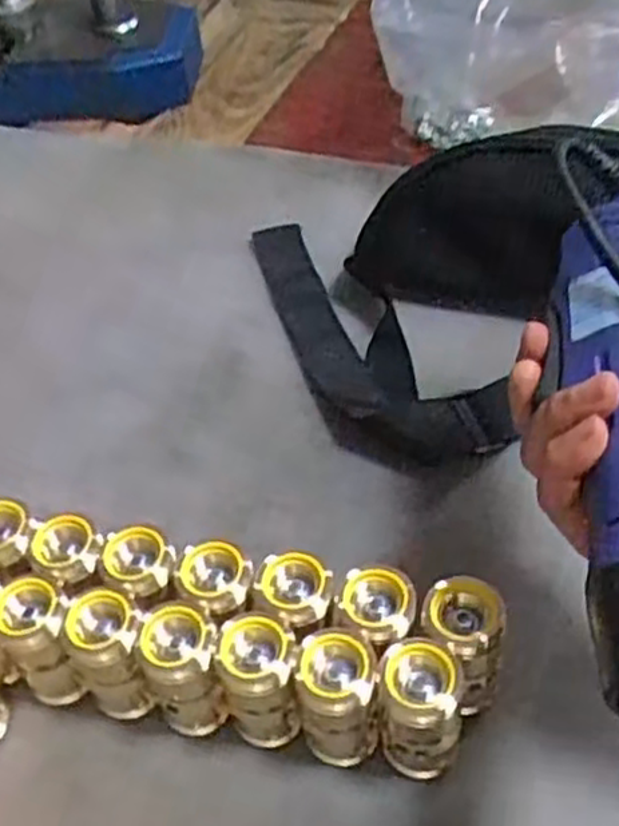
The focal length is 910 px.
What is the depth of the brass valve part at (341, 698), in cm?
36.0
